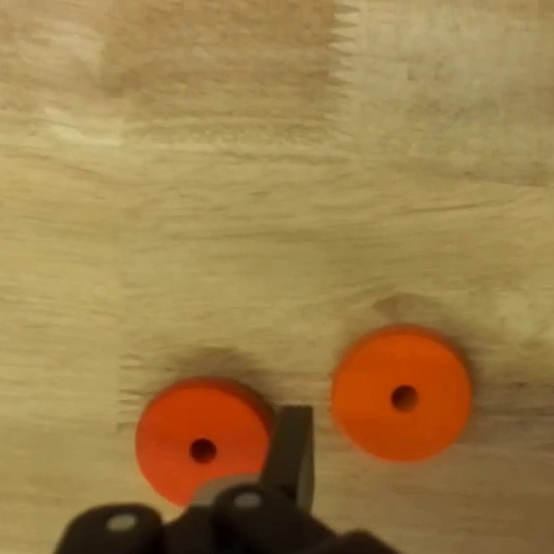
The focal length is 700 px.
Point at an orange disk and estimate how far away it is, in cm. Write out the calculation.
Pixel: (400, 387)
Edges: (331, 394), (471, 394)
Size in pixels = 471 - 331 = 140 px
Physical size ~ 3.6 cm
Distance = focal length * physical size / size in pixels = 700 * 3.6 / 140 = 18.0 cm
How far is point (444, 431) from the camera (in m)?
0.184
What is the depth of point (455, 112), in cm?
17.0
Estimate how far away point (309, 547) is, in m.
0.097
